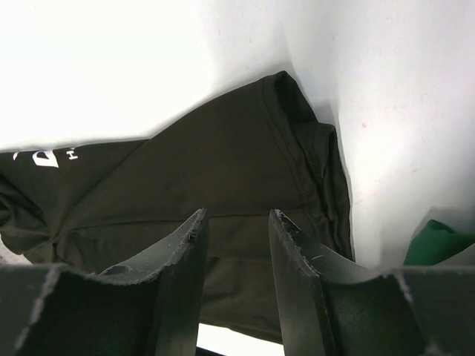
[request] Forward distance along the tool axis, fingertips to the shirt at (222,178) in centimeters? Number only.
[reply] 8.3
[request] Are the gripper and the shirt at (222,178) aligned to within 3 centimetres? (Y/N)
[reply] N
